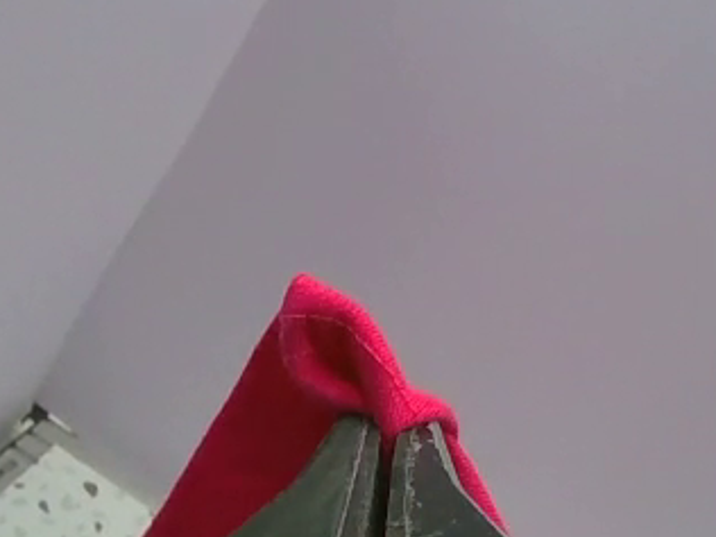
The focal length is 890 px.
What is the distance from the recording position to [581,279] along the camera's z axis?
31.43 inches

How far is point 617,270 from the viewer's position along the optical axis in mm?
786

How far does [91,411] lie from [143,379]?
0.081 meters

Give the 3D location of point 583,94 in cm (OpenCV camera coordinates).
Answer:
(19.4, -15.0, 74.5)

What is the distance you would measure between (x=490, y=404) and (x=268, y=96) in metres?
0.363

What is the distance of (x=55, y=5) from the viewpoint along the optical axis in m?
0.501

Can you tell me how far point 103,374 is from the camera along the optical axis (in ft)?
3.196

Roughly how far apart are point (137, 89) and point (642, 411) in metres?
0.533

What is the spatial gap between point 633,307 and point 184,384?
1.541 feet

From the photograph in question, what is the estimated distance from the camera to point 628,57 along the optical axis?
0.725 metres

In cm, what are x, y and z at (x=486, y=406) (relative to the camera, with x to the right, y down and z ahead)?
(12.7, 13.7, 86.5)

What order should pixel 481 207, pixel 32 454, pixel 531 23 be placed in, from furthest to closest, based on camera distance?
pixel 32 454, pixel 481 207, pixel 531 23

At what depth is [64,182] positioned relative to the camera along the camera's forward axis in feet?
2.227

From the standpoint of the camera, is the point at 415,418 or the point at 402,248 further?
the point at 402,248

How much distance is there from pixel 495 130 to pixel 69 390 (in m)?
0.549

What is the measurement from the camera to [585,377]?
82.7 centimetres

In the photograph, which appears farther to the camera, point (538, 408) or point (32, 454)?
point (32, 454)

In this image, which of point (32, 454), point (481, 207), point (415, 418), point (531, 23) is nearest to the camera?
point (415, 418)

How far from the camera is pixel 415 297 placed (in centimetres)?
84.8

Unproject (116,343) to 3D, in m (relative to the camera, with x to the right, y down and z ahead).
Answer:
(-0.253, 0.079, 0.957)

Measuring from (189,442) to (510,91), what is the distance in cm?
51.0

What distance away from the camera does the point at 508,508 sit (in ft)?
2.939

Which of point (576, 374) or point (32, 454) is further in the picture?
point (32, 454)
